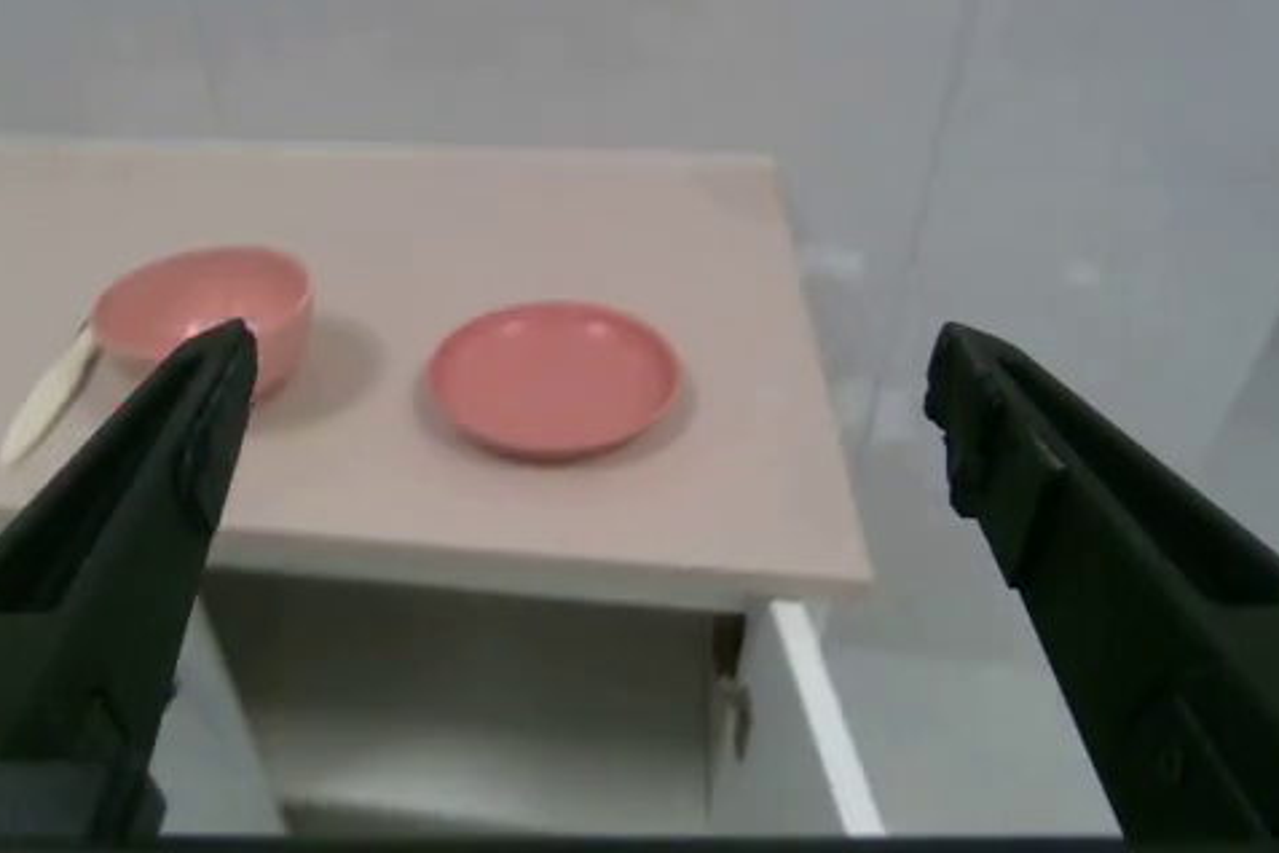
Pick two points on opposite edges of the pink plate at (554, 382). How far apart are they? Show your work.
Physical span ≈ 16.5 cm
Endpoints: (430, 382), (679, 382)
Span in the image = 679 - 430 = 249 px
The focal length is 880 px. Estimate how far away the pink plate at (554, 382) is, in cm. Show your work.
Distance = focal length · physical span / span in the image = 880 · 16.5 / 249 = 58.3 cm
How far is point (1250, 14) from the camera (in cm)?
78.4
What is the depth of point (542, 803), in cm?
72.9
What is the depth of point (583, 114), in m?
0.932
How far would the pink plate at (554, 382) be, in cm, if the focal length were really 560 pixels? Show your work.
Distance = focal length · physical span / span in the image = 560 · 16.5 / 249 = 37.1 cm
